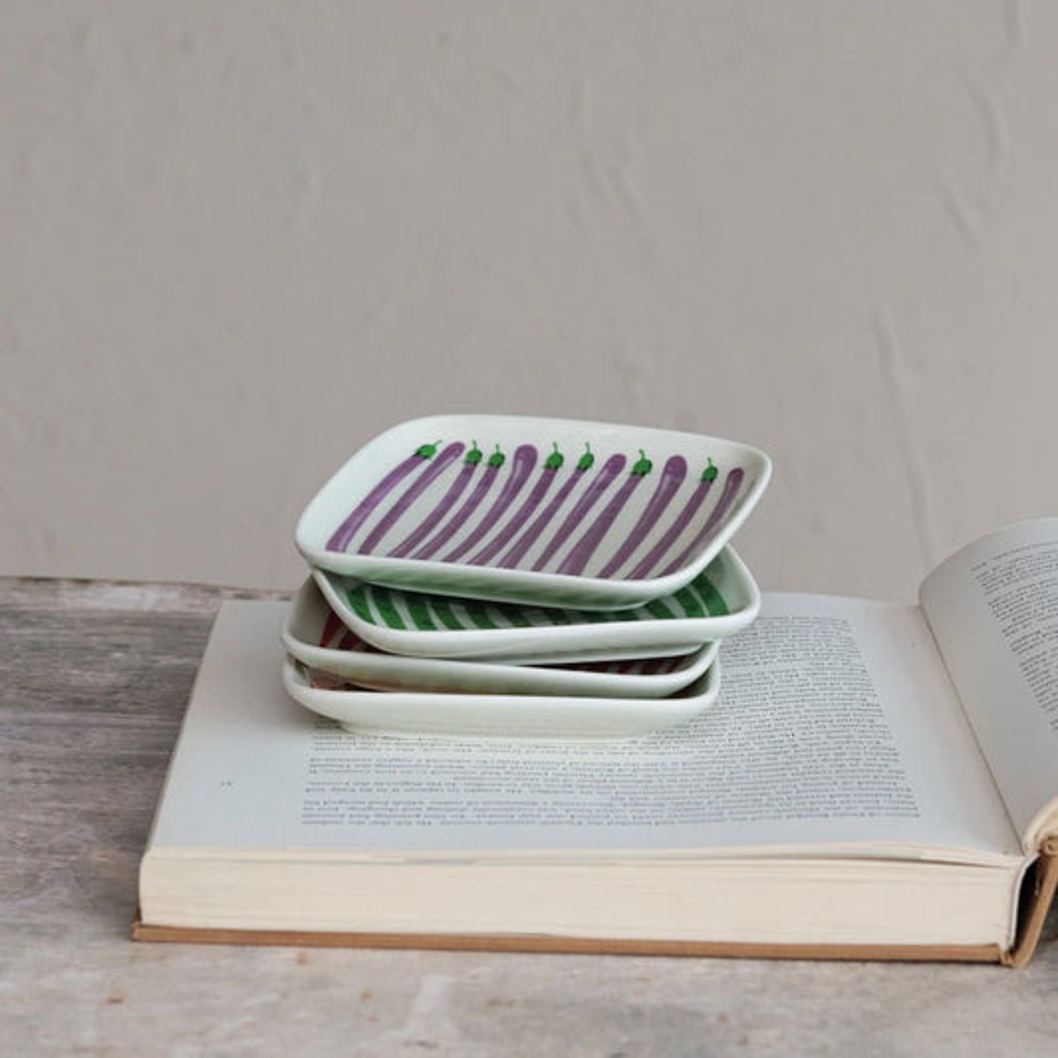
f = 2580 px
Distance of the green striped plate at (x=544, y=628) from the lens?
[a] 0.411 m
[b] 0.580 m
b
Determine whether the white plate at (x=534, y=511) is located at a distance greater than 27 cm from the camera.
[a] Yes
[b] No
a
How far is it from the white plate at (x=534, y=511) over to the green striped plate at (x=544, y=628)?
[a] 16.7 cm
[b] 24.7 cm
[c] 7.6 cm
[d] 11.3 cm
c
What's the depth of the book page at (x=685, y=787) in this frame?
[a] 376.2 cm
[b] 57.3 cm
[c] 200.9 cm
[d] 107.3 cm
b
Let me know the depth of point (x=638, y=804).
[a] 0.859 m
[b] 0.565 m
b
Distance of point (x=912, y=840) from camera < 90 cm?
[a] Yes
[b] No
a
